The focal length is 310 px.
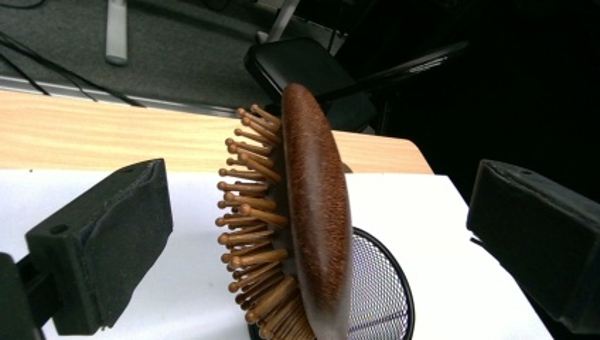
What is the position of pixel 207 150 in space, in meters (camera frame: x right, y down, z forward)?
(-0.105, -0.022, 0.347)

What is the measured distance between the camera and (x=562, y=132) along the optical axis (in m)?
0.988

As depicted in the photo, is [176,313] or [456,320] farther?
[456,320]

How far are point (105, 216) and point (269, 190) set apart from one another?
4.5 centimetres

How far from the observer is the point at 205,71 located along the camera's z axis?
1400mm

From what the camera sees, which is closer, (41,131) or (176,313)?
(176,313)

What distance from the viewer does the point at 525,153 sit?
3.476 feet

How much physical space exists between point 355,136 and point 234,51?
1.280 m

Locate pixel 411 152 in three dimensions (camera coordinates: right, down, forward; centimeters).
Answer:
(21.7, -3.5, 59.9)

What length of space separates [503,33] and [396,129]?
54.8 cm

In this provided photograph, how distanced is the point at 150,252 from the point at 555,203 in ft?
0.321

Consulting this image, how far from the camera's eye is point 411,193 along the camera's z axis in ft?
1.572

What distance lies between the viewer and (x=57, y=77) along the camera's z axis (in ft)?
3.336

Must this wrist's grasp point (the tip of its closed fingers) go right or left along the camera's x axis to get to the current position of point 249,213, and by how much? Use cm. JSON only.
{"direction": "left", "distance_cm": 2.3}

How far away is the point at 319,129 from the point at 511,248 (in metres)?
0.059

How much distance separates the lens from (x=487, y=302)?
1.390ft

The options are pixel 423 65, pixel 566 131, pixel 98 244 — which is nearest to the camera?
pixel 98 244

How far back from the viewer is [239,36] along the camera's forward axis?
170.0 cm

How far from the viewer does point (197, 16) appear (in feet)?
5.272

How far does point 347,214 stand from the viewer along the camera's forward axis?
8.2 centimetres

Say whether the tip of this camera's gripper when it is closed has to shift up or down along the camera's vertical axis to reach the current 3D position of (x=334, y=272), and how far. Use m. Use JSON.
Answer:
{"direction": "down", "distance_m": 0.022}

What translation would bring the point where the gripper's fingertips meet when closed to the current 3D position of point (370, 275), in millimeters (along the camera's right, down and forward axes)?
(44, 79, 123)

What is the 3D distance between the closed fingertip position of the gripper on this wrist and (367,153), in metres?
0.421

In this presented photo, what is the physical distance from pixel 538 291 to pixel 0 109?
0.378 m

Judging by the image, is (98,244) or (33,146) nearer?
(98,244)

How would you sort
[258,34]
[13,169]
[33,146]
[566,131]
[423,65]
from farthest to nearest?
[258,34] → [566,131] → [423,65] → [33,146] → [13,169]

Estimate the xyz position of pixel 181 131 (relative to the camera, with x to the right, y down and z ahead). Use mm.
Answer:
(-134, -44, 348)
